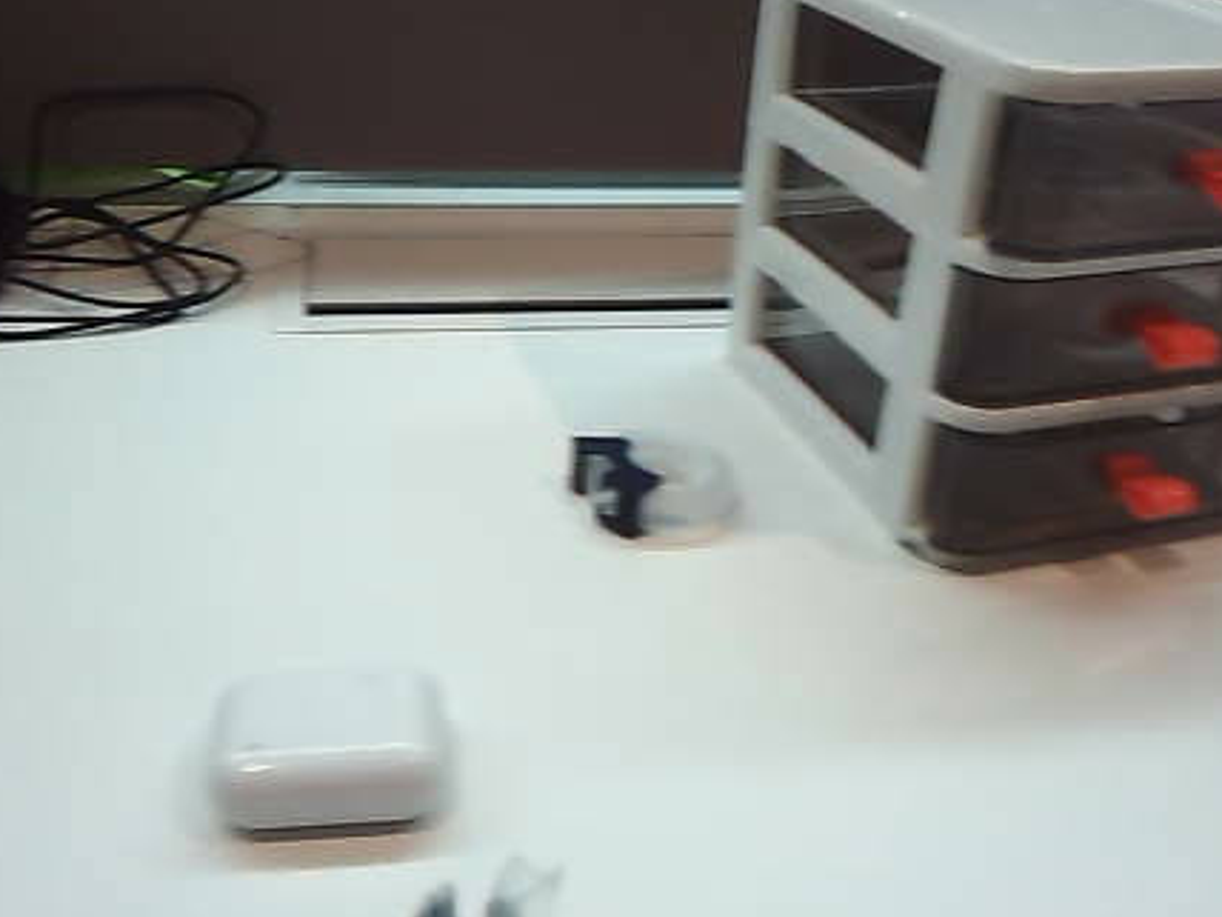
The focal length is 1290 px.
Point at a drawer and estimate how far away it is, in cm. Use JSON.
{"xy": [1180, 324], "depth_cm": 39.4}
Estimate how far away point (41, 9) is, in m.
0.615
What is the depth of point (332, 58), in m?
0.642
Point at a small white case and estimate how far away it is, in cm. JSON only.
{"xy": [318, 744], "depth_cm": 30.3}
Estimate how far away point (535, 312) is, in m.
0.577
